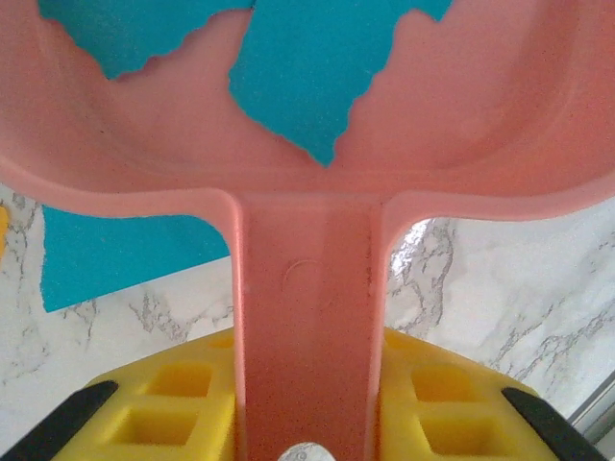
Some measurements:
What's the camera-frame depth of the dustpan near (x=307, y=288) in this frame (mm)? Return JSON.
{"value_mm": 59}
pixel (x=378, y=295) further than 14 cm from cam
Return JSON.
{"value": false}
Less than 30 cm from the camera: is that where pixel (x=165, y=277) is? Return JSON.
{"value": true}
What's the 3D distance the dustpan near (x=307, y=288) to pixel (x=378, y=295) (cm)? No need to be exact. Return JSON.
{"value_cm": 1}
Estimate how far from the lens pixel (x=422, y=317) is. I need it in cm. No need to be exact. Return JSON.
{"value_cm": 14}
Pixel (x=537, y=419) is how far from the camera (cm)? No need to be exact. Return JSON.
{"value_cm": 5}
